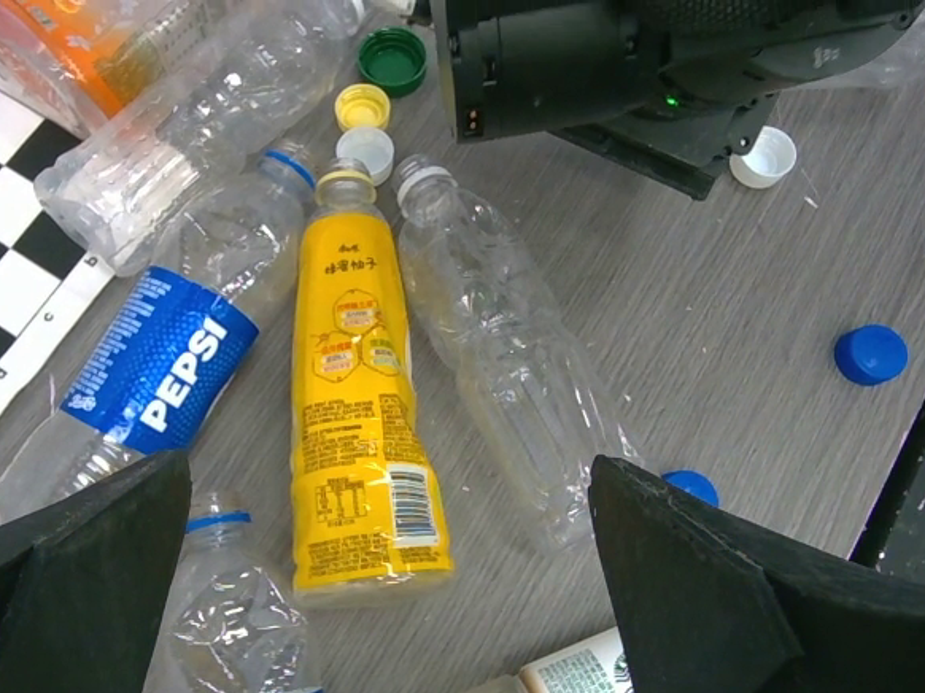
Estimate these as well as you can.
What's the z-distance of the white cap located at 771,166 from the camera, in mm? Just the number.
373

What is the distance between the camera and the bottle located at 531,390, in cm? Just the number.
30.2

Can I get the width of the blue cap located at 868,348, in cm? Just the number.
3.3

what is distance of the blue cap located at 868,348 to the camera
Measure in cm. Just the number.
34.3

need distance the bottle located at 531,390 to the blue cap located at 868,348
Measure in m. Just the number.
0.184

